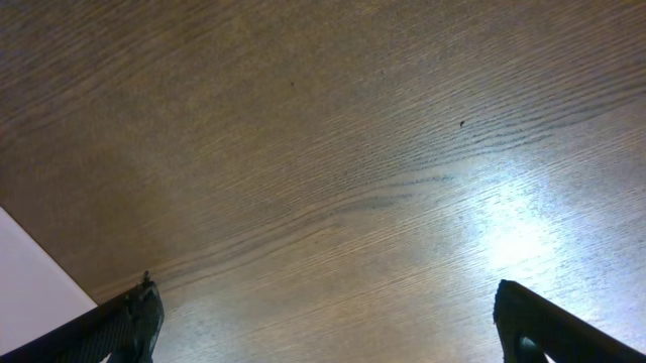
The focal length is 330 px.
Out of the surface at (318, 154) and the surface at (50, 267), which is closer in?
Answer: The surface at (318, 154)
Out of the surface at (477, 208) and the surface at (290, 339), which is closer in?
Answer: The surface at (477, 208)
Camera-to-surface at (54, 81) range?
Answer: 23.2 centimeters
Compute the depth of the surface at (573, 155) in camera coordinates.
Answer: 24.9 centimeters
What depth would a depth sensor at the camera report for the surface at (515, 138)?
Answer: 24.5 centimeters
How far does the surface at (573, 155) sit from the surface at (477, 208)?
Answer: 8.0 centimeters
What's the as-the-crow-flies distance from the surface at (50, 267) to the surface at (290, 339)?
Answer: 22.6 centimeters
